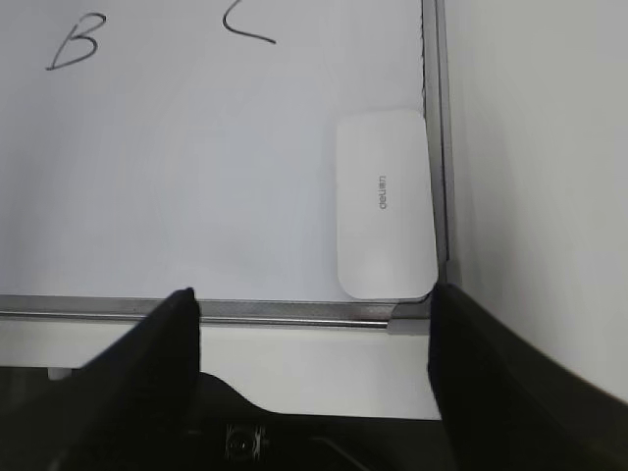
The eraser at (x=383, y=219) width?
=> I'd put it at 6.3 centimeters.
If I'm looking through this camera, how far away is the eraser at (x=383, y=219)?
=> Roughly 31.7 centimeters.
